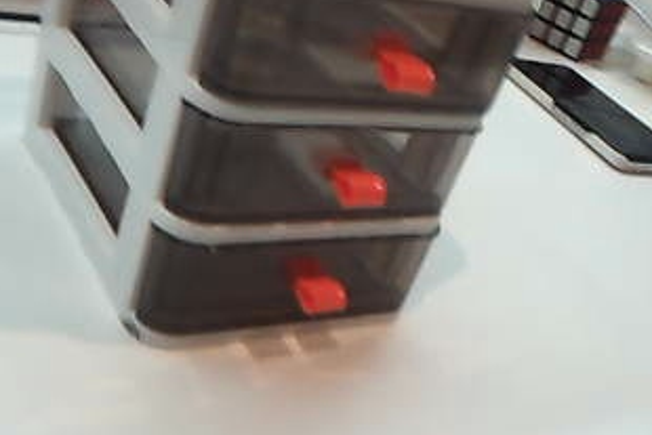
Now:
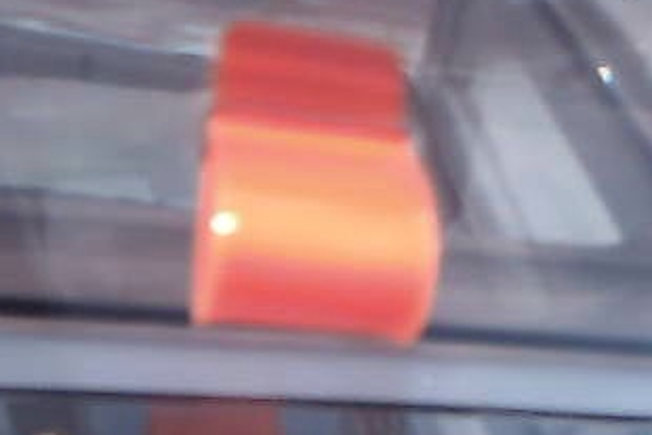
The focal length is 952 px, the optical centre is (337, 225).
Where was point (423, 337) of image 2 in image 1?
[406, 109]
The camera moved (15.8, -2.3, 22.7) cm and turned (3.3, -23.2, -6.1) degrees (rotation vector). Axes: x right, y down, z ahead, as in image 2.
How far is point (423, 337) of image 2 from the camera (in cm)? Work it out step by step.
Match in image 1: (406, 109)
Lens distortion: small
Without the rotation = (406, 109) rotated by (-3.3, 23.2, 6.1) degrees = (838, 185)
Parallax in x = 838 - 423 = 415 px
Pixels from centre = 838 - 337 = 501 px
Depth = (focal length × move right - pixels from centre × move ahead) / parallax = (952 × 15.8 - 501 × 22.7) / 415 = (15041.6 - 11372.7) / 415 = 3668.9 / 415 = 8.8 cm
